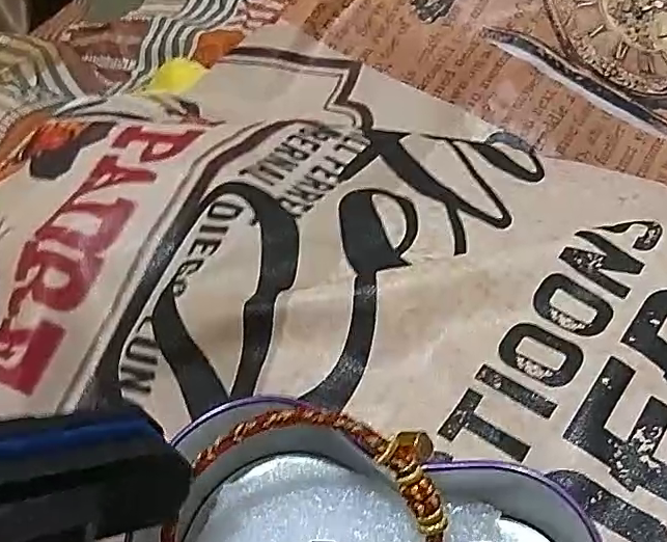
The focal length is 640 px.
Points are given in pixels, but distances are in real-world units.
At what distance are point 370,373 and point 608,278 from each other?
0.076m

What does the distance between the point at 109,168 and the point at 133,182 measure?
0.070ft

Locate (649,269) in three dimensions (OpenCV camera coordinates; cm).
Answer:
(9.4, -0.4, 17.7)

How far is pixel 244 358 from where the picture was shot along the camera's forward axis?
0.183 meters

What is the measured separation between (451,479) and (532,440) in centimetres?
3.7

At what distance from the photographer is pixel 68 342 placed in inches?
7.74

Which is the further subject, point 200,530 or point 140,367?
point 140,367

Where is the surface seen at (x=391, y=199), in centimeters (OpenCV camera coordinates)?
(2.0, -2.6, 22.9)

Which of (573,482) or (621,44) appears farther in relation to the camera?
(621,44)

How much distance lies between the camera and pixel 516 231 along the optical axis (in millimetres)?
227

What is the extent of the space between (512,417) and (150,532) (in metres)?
0.094

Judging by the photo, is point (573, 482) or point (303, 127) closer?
point (573, 482)

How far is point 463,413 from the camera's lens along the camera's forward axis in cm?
16.3

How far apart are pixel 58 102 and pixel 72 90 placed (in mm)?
54

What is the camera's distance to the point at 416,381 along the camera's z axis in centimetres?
17.0

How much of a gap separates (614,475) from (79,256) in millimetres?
181

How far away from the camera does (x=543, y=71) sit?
34.6 centimetres

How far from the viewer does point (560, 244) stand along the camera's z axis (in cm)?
18.5

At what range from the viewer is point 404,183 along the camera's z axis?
0.806 ft

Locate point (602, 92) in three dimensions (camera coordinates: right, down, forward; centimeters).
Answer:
(15.2, -11.0, 34.3)

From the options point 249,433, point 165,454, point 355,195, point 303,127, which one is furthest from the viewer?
point 303,127

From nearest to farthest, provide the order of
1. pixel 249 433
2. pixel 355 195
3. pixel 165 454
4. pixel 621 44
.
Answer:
1. pixel 165 454
2. pixel 249 433
3. pixel 355 195
4. pixel 621 44

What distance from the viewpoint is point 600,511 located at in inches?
5.46
